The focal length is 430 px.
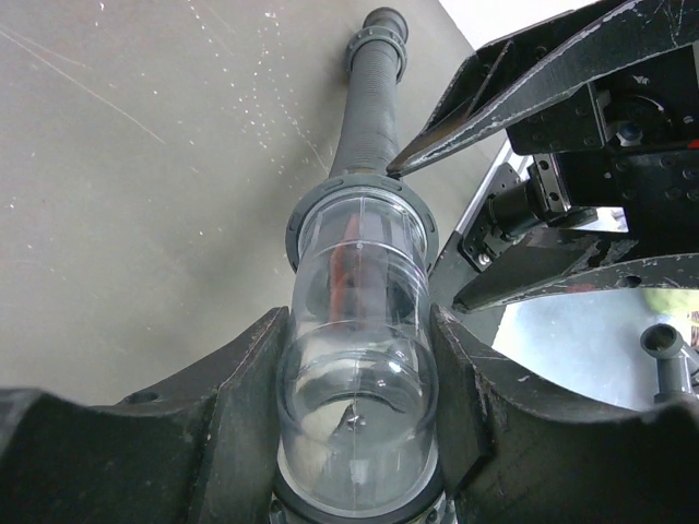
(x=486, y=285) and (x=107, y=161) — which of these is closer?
(x=486, y=285)

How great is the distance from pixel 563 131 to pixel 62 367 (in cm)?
31.2

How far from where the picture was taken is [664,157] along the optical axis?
17.7 centimetres

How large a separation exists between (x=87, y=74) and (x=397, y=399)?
1.131 feet

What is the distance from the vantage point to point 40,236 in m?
0.271

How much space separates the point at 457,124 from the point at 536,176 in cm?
34.0

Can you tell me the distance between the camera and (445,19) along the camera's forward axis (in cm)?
65.4

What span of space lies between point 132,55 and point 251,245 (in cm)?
18.0

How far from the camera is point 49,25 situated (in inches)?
12.18

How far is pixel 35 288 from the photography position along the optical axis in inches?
10.32

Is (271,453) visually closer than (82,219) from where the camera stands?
Yes

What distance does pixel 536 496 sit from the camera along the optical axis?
63mm

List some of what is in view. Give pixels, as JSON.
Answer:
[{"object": "clear elbow fitting", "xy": [355, 329]}]

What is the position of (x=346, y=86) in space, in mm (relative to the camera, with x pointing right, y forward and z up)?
(-9, 480, 199)

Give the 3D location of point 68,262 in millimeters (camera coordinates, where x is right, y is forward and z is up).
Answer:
(-188, 276, 0)

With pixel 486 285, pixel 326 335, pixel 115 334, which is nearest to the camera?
pixel 326 335

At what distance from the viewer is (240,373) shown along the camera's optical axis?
0.091 metres

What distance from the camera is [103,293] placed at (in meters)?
0.283
